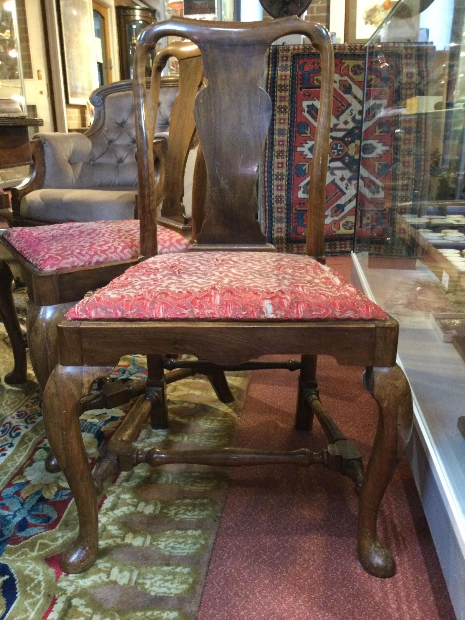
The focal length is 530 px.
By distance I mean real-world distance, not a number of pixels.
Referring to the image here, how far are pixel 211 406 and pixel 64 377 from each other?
0.75 metres

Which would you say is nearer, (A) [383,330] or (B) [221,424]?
(A) [383,330]

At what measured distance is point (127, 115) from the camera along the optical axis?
3170 millimetres

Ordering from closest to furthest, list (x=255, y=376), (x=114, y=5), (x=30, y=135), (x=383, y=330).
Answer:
(x=383, y=330) → (x=255, y=376) → (x=30, y=135) → (x=114, y=5)

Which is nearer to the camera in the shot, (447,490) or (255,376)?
(447,490)

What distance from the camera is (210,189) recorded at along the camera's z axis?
49.6 inches

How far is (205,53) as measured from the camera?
46.8 inches

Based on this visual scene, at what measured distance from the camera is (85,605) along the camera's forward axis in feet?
2.82

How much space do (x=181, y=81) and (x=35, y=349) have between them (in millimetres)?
796

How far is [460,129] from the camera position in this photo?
4.04 ft

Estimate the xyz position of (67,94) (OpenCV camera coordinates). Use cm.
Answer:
(-209, -274, 673)

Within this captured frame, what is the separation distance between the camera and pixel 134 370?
181 centimetres

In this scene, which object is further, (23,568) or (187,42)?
(187,42)

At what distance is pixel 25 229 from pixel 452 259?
1.09m

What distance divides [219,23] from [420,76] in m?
0.72

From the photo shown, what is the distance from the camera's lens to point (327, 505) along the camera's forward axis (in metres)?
1.10

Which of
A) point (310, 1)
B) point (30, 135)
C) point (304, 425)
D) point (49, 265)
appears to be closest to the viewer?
point (49, 265)

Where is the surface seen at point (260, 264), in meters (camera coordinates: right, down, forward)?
(0.05, -0.09, 1.02)

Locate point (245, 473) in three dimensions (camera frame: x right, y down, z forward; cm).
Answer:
(3, 38, 122)

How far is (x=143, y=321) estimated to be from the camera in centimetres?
82

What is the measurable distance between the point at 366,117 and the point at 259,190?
2.77ft

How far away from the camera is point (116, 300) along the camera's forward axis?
831 mm

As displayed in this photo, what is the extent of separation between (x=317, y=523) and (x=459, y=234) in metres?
0.74
